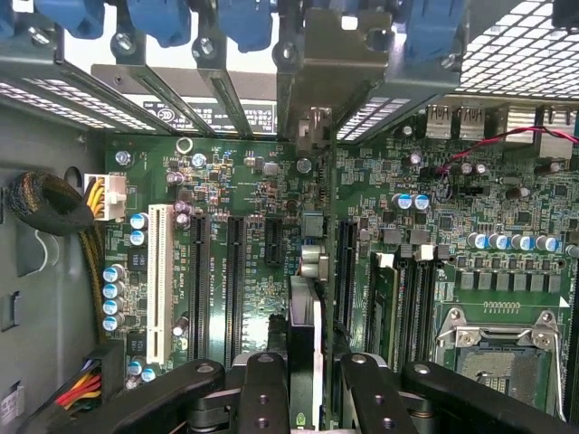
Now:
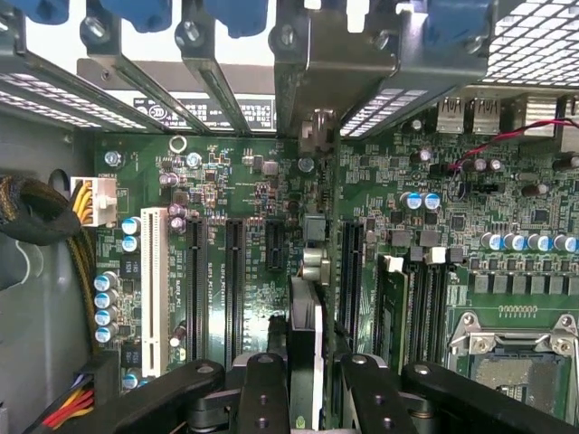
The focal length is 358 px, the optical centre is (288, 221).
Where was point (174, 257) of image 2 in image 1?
[178, 251]
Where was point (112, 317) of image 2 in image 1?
[119, 307]
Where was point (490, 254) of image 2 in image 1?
[476, 253]
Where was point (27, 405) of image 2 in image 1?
[40, 386]
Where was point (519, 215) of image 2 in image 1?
[503, 217]
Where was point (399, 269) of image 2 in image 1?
[390, 265]
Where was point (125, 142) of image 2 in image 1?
[134, 142]
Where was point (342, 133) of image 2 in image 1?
[338, 137]
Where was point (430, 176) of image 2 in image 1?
[420, 179]
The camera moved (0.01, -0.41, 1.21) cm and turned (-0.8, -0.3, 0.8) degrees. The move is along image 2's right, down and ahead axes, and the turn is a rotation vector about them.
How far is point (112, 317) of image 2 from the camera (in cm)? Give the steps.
Same point in image 1: (119, 307)
Lens distortion: small
Without the rotation = (119, 307) rotated by (0.8, 0.3, -0.8) degrees = (123, 304)
Parallax in y = 304 - 317 = -13 px
Pixels from centre = 304 - 221 = 83 px
Depth = (focal length * move down - pixels from centre * move ahead) / parallax = (358 * (-0.41) - 83 * 1.21) / (-13) = (-146.78 - 100.43) / (-13) = -247.21 / (-13) = 19.0 cm
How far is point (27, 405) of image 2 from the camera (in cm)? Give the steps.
Same point in image 1: (40, 386)
Lens distortion: small
Without the rotation = (40, 386) rotated by (0.8, 0.3, -0.8) degrees = (47, 383)
Parallax in y = 383 - 405 = -22 px
Pixels from centre = 383 - 221 = 162 px
Depth = (focal length * move down - pixels from centre * move ahead) / parallax = (358 * (-0.41) - 162 * 1.21) / (-22) = (-146.78 - 196.02) / (-22) = -342.8 / (-22) = 15.6 cm
